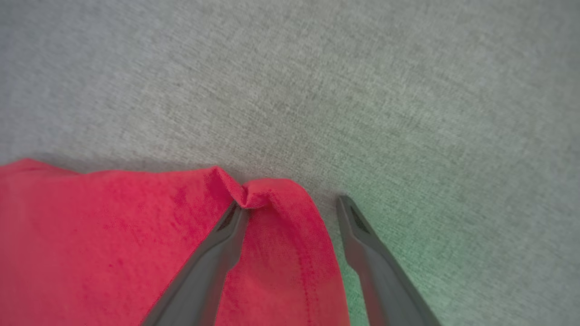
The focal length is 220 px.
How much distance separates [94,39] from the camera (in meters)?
0.094

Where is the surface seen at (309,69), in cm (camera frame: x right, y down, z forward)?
(0.8, -3.8, 9.3)

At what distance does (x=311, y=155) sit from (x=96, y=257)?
0.111m

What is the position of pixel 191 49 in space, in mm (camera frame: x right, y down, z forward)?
(-41, -48, 93)

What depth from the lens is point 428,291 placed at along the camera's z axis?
97mm

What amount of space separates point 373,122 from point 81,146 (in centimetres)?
12.8

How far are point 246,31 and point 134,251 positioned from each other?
11.0cm

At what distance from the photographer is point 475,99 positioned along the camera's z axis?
0.307 feet

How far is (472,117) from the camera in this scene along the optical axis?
0.308 ft

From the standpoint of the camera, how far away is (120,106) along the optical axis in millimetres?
95

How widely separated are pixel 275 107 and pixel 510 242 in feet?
0.393

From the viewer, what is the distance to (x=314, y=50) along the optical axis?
93 mm

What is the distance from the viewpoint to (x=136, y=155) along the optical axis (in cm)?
9.6

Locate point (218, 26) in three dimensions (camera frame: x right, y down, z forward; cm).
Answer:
(-3.0, -5.7, 9.3)

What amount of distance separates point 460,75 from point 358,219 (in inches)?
2.97

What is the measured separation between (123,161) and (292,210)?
0.076 metres

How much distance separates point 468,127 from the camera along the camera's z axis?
94 millimetres

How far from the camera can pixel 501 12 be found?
0.094m
